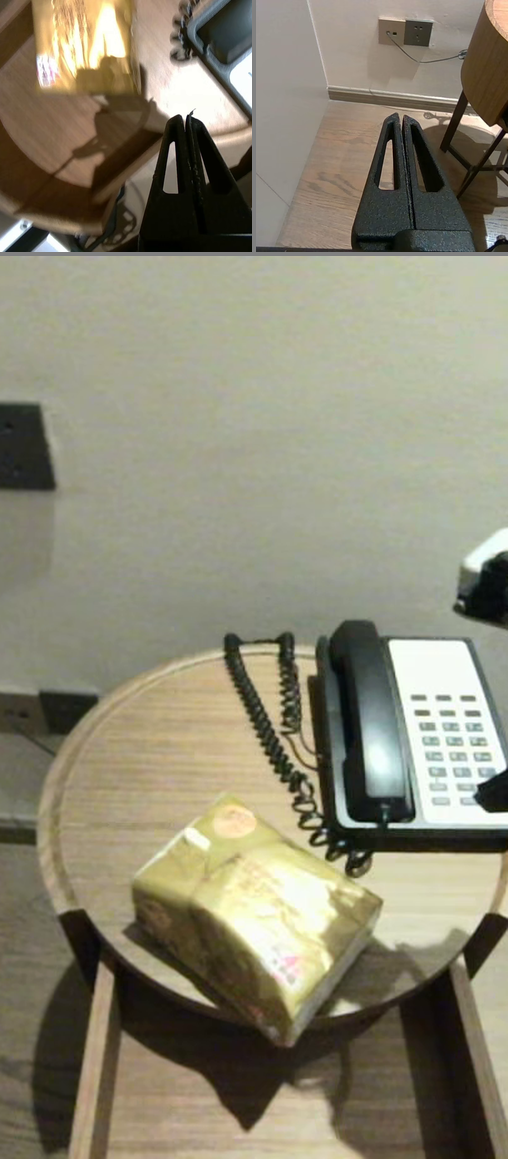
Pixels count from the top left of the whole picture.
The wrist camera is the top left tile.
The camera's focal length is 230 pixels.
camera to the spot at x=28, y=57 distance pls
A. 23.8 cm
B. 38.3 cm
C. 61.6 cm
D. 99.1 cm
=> B
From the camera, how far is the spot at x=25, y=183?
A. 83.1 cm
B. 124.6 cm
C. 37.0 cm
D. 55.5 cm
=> C
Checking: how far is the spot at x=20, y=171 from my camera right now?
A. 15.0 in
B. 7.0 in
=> A
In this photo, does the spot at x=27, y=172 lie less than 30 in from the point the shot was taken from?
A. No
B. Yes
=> B
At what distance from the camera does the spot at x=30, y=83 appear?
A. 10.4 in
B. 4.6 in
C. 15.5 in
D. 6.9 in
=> C
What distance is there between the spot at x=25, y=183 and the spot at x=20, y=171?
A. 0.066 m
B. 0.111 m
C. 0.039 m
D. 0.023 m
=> D
